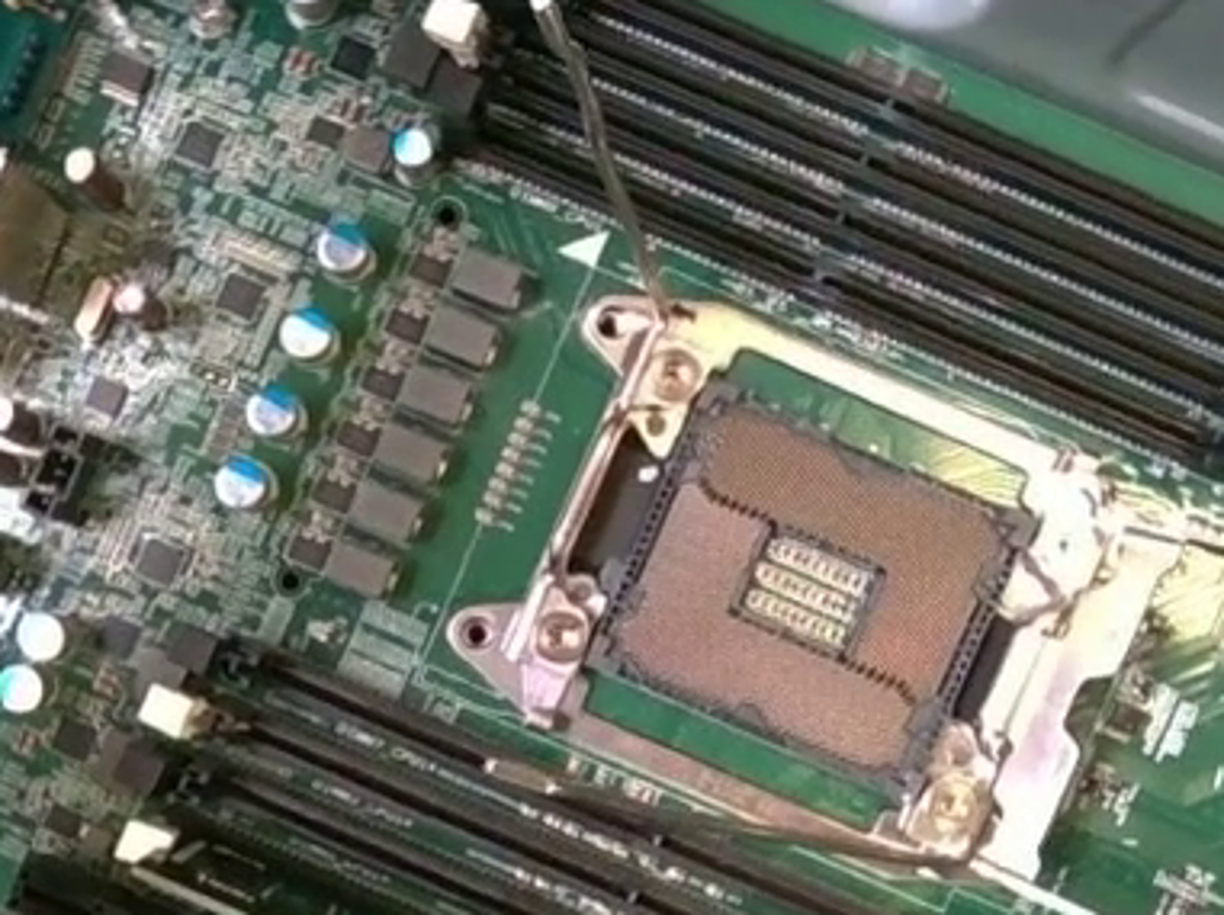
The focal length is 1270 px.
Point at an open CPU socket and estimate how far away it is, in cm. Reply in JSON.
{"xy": [807, 595], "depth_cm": 21.0}
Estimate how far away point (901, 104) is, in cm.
20.4
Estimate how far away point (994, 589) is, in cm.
20.7
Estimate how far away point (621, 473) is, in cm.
21.0
